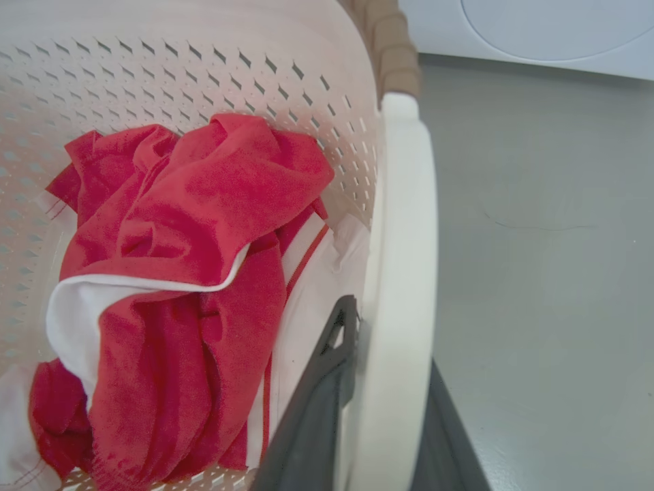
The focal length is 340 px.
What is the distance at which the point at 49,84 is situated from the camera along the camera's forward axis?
7.24 inches

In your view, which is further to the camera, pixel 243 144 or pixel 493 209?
pixel 493 209

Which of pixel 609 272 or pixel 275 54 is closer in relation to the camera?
pixel 275 54

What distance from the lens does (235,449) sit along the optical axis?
0.158 metres

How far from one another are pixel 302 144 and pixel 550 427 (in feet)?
0.651

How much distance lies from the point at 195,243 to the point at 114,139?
0.404 ft

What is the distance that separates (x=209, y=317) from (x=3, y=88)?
17.4 centimetres

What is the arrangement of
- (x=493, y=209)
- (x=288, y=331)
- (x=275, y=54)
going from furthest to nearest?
(x=493, y=209) > (x=288, y=331) > (x=275, y=54)

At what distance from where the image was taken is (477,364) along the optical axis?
0.182m

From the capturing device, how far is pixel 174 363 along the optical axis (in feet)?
0.468

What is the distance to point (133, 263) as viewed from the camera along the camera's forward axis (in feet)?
0.438

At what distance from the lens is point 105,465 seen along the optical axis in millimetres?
141

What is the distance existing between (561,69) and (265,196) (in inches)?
7.75

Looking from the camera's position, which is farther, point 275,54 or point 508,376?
point 508,376

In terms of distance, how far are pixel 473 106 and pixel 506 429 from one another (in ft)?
0.630

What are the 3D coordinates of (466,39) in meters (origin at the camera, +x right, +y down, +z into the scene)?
(0.086, -0.126, 0.194)

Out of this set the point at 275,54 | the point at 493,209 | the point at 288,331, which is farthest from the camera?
the point at 493,209

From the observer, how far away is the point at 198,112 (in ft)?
0.588

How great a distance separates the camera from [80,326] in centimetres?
13.5

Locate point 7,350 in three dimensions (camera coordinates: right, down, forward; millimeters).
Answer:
(-208, 69, 230)

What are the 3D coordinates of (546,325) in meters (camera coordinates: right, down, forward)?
(0.124, 0.046, 0.175)

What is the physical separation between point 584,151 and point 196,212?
211 millimetres

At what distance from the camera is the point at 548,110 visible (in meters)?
0.188
